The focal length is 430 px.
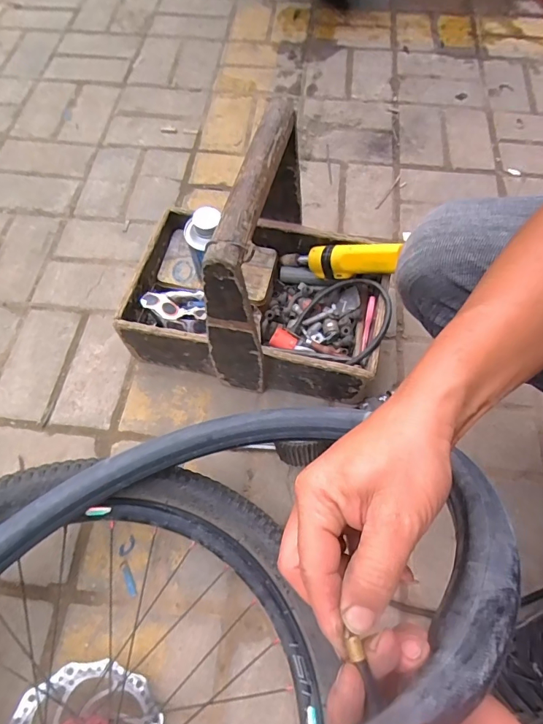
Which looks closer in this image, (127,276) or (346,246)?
(346,246)

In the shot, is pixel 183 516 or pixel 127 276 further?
pixel 127 276

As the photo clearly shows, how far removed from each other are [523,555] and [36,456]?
64.6 centimetres

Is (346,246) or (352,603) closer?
(352,603)

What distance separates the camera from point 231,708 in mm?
460

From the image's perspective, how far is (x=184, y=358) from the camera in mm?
602

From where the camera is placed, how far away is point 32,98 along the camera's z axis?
91.2cm

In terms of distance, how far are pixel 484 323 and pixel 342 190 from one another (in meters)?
0.63

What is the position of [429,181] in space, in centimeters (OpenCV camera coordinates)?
(30.2, -34.4, 81.9)

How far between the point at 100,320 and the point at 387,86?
77.6 cm

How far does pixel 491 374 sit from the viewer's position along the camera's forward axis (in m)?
0.24

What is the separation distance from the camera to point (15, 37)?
3.402 feet

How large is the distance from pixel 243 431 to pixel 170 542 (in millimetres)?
198

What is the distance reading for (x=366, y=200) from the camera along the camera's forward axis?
79.2 centimetres

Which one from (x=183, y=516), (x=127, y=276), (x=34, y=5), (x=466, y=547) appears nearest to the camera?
(x=466, y=547)

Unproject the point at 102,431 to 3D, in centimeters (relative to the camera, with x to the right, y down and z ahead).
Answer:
(-23.7, 9.8, 59.8)

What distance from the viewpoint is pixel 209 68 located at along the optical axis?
96.8 centimetres

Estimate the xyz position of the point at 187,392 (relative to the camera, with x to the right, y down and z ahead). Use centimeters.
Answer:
(-12.3, 4.5, 62.6)

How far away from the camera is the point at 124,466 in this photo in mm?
439

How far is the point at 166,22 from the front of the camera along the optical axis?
1.04 m

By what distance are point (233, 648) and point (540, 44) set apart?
4.505 feet

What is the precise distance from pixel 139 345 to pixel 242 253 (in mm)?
267

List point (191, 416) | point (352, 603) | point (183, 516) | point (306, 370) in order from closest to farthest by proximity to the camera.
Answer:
point (352, 603) → point (183, 516) → point (306, 370) → point (191, 416)
